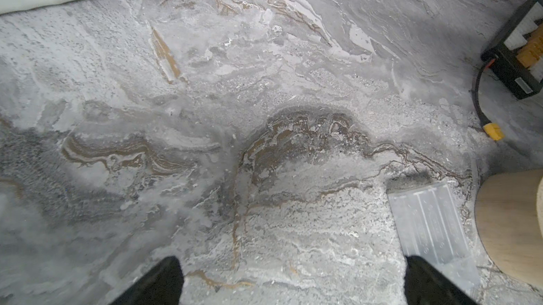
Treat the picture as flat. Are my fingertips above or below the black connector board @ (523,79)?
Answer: Below.
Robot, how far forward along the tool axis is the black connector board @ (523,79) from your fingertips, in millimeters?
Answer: 198 mm.
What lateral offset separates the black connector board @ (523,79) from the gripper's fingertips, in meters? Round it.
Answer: 0.26 m right.
